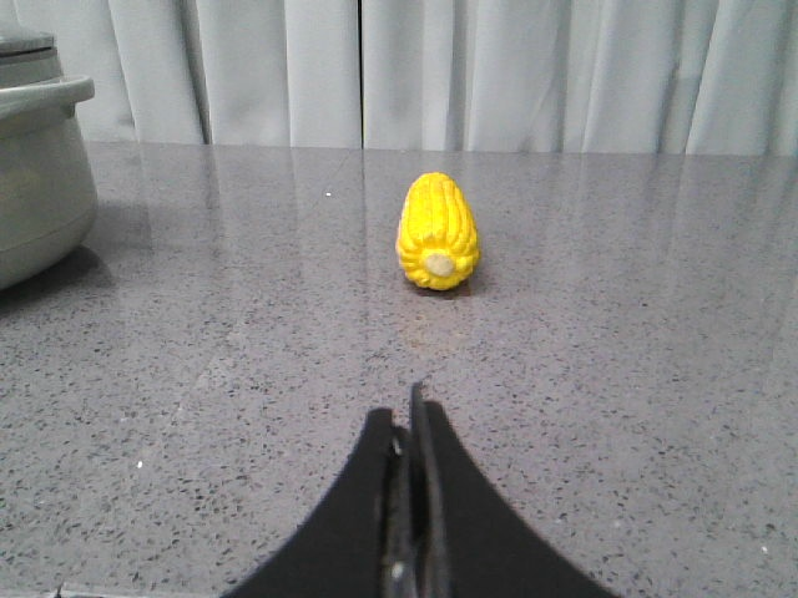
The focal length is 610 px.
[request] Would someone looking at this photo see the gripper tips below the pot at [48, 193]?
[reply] yes
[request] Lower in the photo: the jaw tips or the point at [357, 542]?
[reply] the point at [357, 542]
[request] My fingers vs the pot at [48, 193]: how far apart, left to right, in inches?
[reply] 8.2 inches left
